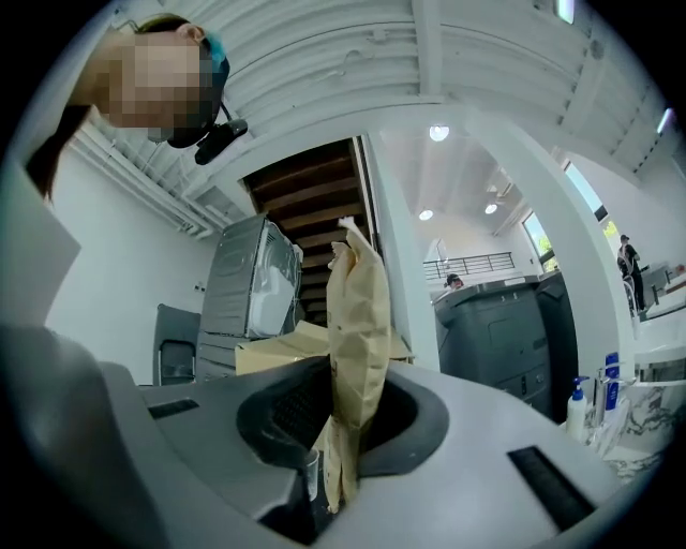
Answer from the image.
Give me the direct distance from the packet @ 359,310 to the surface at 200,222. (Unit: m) 2.66m.
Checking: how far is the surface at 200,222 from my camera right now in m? 1.71m.
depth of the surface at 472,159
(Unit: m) 2.98m.
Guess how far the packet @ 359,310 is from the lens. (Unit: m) 0.07m.
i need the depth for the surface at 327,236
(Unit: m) 1.88m.
